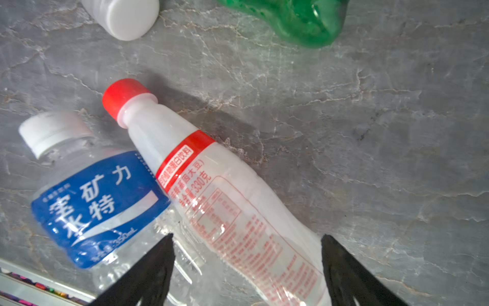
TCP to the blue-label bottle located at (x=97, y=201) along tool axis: 1.1 centimeters
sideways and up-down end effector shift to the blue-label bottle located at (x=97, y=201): Left 8.8 centimeters / up 2.0 centimeters
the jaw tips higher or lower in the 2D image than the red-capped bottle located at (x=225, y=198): Lower
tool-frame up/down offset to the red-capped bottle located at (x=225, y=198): Up 2.2 centimeters
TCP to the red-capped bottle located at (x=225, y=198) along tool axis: 1.2 centimeters
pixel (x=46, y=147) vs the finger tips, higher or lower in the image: Higher
